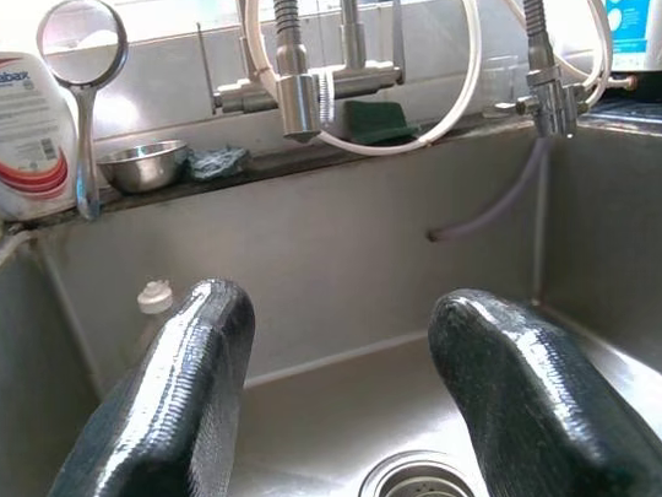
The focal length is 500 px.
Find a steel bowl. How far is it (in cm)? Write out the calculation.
Location: (145, 168)
Edges: (106, 178), (187, 158)
Size in pixels = √((187 - 106)² + (178 - 158)²) = 83 px
True size ≈ 7.6 cm
Distance from the camera = focal length × true size / size in pixels = 500 × 7.6 / 83 = 45.8 cm
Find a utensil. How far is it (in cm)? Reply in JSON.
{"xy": [82, 37], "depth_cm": 44.5}
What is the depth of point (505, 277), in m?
0.609
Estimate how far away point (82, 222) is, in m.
0.455
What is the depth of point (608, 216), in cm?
48.5
